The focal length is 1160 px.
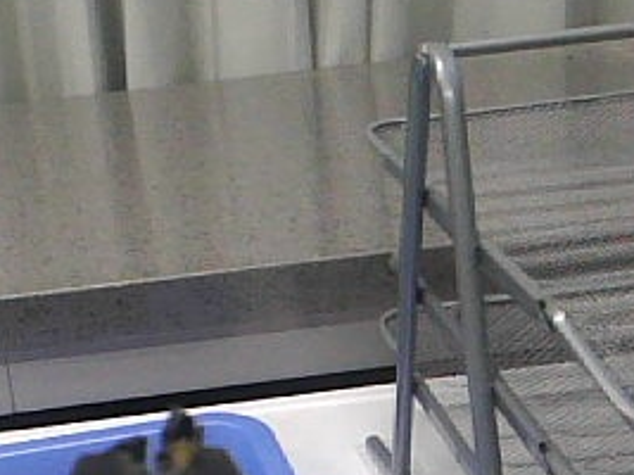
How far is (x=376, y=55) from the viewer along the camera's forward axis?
1335 mm

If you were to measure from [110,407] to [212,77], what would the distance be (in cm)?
61.6

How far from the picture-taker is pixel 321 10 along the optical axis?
131.4 centimetres

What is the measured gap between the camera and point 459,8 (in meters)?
1.391

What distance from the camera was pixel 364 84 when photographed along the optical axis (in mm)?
1231

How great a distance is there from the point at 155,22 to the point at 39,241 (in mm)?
515

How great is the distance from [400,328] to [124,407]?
24.3 cm

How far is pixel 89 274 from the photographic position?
2.475ft

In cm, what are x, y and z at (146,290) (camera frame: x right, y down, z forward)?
(-10.9, 3.4, 73.8)

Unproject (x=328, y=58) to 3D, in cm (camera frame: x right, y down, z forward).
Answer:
(1.2, -20.1, 132.7)

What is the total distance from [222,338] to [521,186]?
220mm

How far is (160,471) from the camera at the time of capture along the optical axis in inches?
4.52

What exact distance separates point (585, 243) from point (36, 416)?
1.244 ft

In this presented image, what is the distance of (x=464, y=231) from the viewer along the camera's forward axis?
1.578 ft

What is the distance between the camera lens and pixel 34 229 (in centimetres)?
84.6

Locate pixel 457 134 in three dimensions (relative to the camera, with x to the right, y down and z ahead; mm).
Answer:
(55, -41, 479)

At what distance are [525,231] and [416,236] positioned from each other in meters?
0.056

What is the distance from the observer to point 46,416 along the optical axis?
29.88 inches
